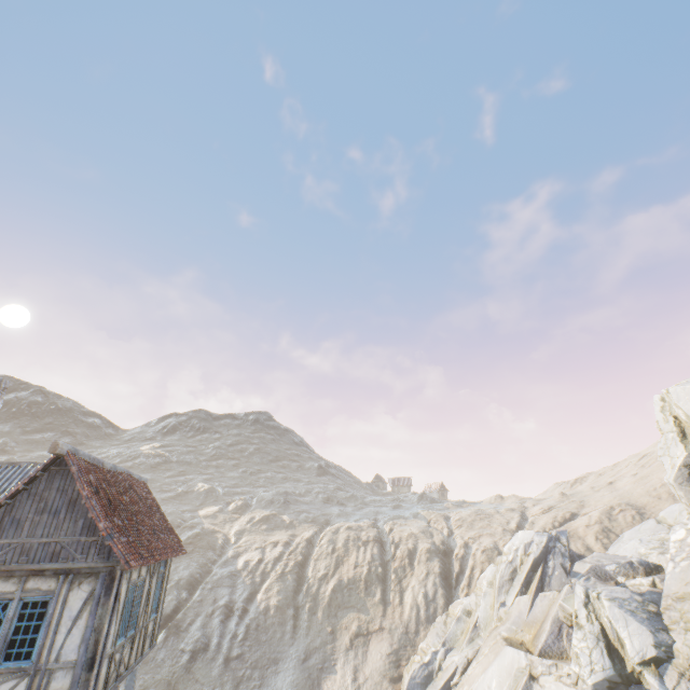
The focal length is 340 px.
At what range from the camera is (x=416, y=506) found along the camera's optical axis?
70.7 m

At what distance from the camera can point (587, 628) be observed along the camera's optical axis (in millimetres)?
18859

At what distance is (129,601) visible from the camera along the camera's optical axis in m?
10.2

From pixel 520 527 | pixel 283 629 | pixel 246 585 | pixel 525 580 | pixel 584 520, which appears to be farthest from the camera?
pixel 520 527

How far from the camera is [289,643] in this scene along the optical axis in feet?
96.2

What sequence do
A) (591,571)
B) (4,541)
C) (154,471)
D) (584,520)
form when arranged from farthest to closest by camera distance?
1. (154,471)
2. (584,520)
3. (591,571)
4. (4,541)

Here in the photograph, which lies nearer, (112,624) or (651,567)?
(112,624)

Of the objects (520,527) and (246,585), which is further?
(520,527)

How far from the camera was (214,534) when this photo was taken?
4728 centimetres

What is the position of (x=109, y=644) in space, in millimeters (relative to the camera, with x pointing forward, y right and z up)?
(9008, -6151, -7811)

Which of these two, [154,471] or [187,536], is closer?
[187,536]

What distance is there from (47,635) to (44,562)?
164 centimetres

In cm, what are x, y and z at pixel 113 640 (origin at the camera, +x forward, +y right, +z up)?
(921, -617, -790)

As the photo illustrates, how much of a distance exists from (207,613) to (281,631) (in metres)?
7.08

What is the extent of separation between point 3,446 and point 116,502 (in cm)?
9169

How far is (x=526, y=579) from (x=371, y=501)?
5117 centimetres

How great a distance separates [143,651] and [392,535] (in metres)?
39.7

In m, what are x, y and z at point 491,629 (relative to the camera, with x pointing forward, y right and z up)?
(24.53, 10.39, -20.20)

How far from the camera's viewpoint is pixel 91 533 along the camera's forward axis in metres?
9.37

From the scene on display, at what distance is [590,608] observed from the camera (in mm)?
19516

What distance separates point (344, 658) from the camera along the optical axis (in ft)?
91.2

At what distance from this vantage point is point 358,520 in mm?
54156

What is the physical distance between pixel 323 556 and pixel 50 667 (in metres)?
38.0
